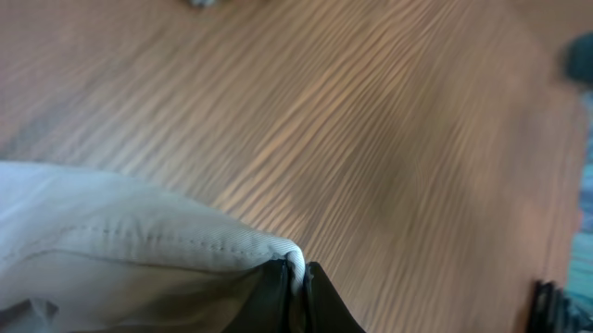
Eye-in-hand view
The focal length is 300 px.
Prompt: what depth is the point at (523, 145) at
Answer in a sentence.
Response: The range from the camera to the point at (523, 145) is 425 mm.

Prompt: Which has the lower depth value, the point at (498, 301) or the point at (107, 302)? Answer in a sentence.
Response: Between the point at (498, 301) and the point at (107, 302), the one more in the foreground is the point at (107, 302).

Prompt: Checking: how far is the point at (107, 302) from the point at (383, 171)? Answer in a sentence.
Response: The vector from the point at (107, 302) to the point at (383, 171) has a length of 248 mm.

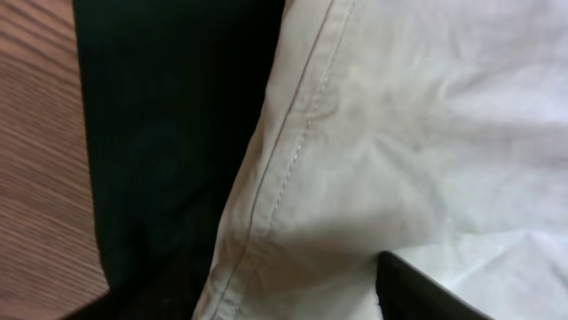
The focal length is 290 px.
Prompt: what depth is the point at (290, 37) at
Answer in a sentence.
Response: The range from the camera to the point at (290, 37) is 81 mm.

Prompt: Checking: how far is the point at (319, 197) from the point at (253, 286)? Answer in a sentence.
Response: The vector from the point at (319, 197) to the point at (253, 286) has a length of 36 mm.

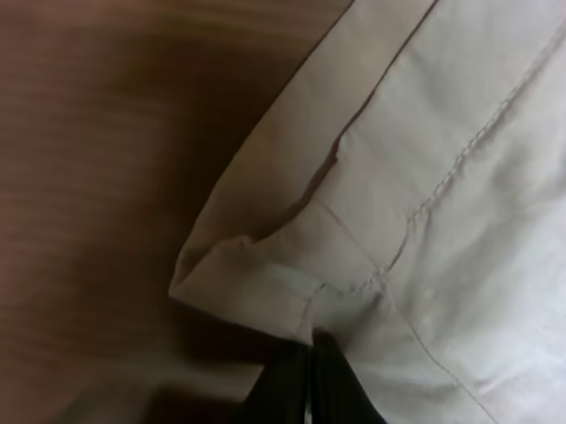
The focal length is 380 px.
Prompt: what depth is the point at (528, 320) at
Answer in a sentence.
Response: The range from the camera to the point at (528, 320) is 95 mm.

Prompt: Checking: how far is the point at (196, 112) from the point at (219, 381)? Answer in a sentence.
Response: The vector from the point at (196, 112) to the point at (219, 381) has a length of 67 mm.

